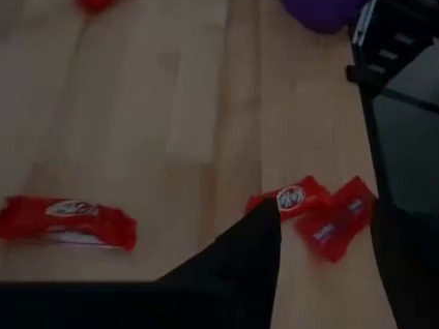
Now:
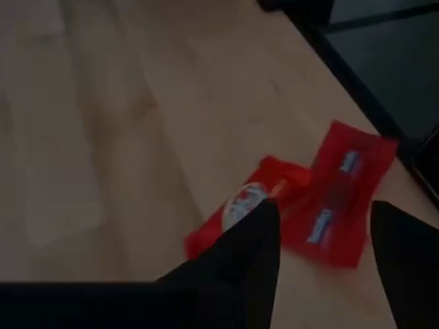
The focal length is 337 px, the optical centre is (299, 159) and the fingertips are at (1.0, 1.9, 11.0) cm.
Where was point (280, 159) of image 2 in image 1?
[317, 181]
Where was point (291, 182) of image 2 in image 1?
[319, 198]
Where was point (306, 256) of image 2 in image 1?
[307, 244]
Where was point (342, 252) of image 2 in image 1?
[331, 252]
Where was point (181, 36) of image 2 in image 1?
[291, 70]
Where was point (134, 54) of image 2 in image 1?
[259, 67]
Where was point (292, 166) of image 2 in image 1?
[323, 189]
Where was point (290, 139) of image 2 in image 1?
[328, 171]
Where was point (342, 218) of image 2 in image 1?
[338, 234]
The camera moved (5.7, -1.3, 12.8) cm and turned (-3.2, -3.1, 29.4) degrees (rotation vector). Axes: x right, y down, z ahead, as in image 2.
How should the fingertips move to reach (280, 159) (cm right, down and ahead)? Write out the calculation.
In image 1: (317, 181)
Lens distortion: small
Corrected for the turn = (317, 181) rotated by (3.2, 3.1, -29.4) degrees = (338, 147)
Shift in x = 338 - 280 = 58 px
Pixels from centre = 338 - 299 = 39 px
Depth = (focal length · move right - pixels from centre · move ahead) / shift = (337 · 5.7 - 39 · 12.8) / 58 = (1920.9 - 499.2) / 58 = 1421.7 / 58 = 24.5 cm
Right of the camera = (x - centre x) · depth / focal length = (280 - 299) · 24.5 / 337 = -1.4 cm
Down from the camera = (y - centre y) · depth / focal length = (159 - 159) · 24.5 / 337 = 0.0 cm
From the fingertips = (right, down, depth) - fingertips = (-1.4, 0.0, 24.5) - (1.0, 1.9, 11.0) = (-2.4, -1.9, 13.5) cm
Would closing now pinch that exact spot? no
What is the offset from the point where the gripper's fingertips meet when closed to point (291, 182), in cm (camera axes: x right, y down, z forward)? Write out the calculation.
In image 1: (319, 198)
Lens distortion: small
Corrected for the turn = (319, 198) rotated by (3.2, 3.1, -29.4) degrees = (348, 161)
Shift in x = 348 - 291 = 57 px
Pixels from centre = 348 - 299 = 49 px
Depth = (focal length · move right - pixels from centre · move ahead) / shift = (337 · 5.7 - 49 · 12.8) / 57 = (1920.9 - 627.2) / 57 = 1293.7 / 57 = 22.7 cm
Right of the camera = (x - centre x) · depth / focal length = (291 - 299) · 22.7 / 337 = -0.5 cm
Down from the camera = (y - centre y) · depth / focal length = (182 - 159) · 22.7 / 337 = 1.5 cm
From the fingertips = (right, down, depth) - fingertips = (-0.5, 1.5, 22.7) - (1.0, 1.9, 11.0) = (-1.5, -0.4, 11.7) cm
Would closing now pinch that exact spot? no
